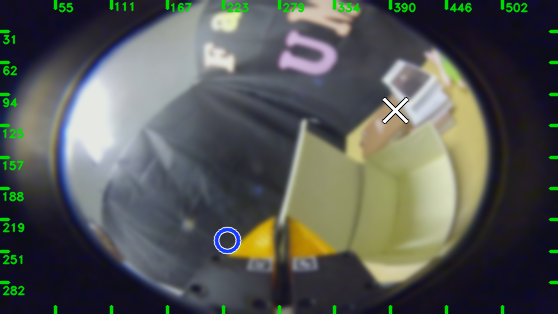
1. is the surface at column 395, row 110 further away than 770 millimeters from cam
no
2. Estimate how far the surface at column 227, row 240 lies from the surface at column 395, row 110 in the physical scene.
approximately 926 millimeters
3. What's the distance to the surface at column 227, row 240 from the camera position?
approximately 540 millimeters
